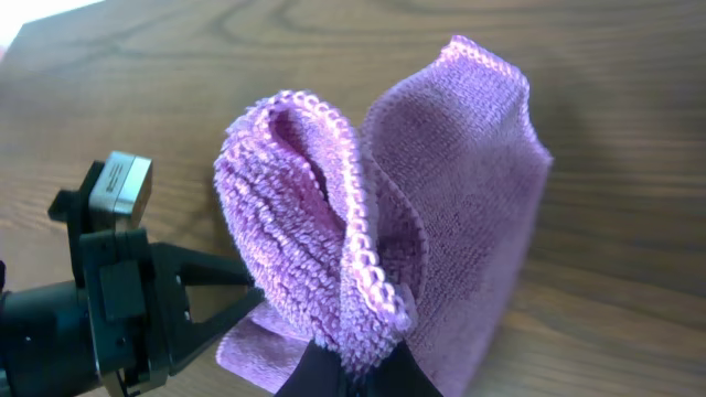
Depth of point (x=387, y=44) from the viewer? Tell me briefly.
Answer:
I'd say 0.286 m.
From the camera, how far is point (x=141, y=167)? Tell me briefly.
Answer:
About 0.224 m.
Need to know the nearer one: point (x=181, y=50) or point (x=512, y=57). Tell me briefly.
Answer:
Should be point (x=512, y=57).
